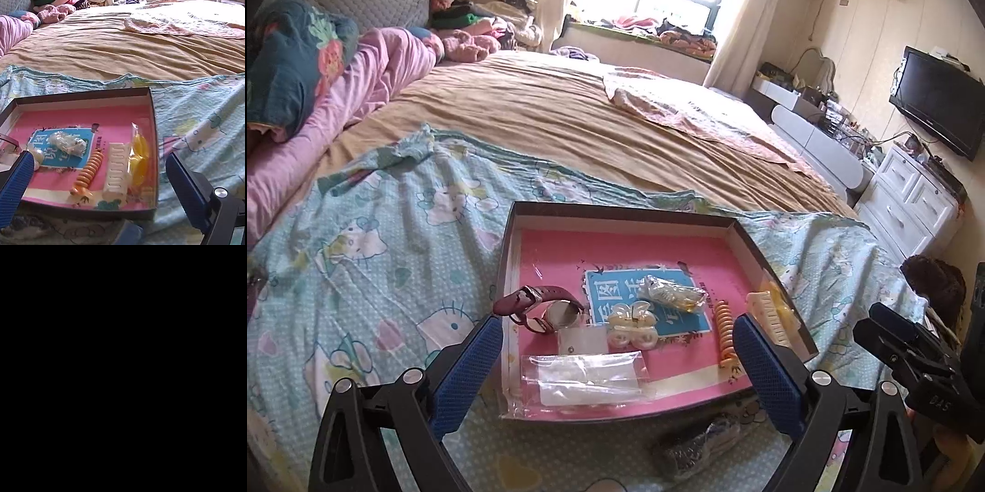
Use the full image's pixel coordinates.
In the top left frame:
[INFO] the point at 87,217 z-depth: 0.190 metres.
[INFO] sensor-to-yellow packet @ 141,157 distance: 0.214 metres.
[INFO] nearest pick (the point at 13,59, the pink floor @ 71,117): The pink floor @ 71,117.
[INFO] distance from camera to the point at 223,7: 1.035 metres.
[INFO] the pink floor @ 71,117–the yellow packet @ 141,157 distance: 0.189 metres.
